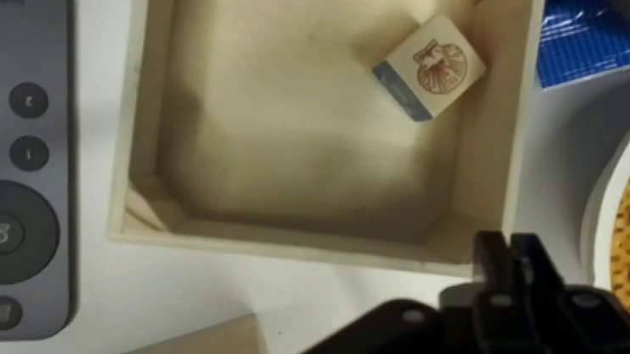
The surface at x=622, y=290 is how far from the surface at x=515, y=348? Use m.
0.181 meters
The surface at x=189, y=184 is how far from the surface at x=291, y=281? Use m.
0.058 meters
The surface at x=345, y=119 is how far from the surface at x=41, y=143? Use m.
0.115 meters
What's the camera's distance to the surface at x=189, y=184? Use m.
0.255 meters
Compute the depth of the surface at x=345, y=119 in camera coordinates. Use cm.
26.2 centimeters
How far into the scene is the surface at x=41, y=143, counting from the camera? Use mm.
245 millimeters
